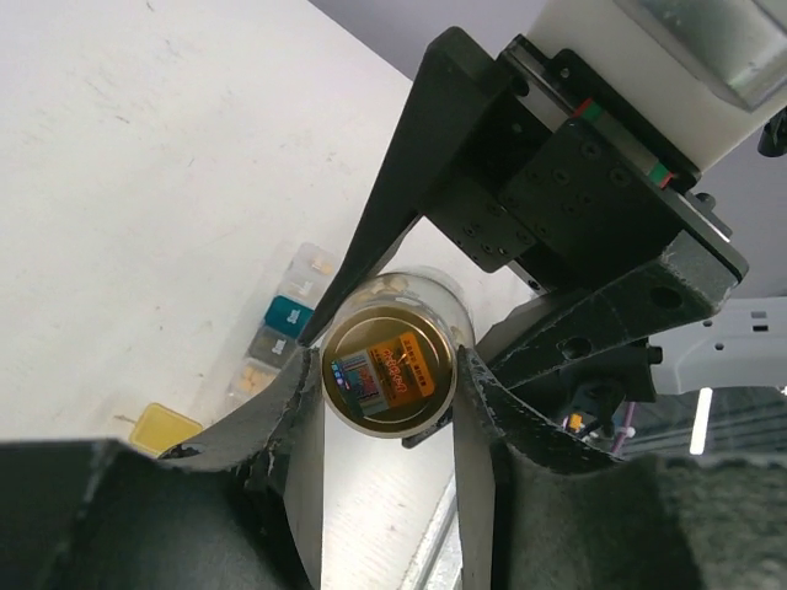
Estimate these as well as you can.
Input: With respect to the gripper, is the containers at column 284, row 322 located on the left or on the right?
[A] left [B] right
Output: A
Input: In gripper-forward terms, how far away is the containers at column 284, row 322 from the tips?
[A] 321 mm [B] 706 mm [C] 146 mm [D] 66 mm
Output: C
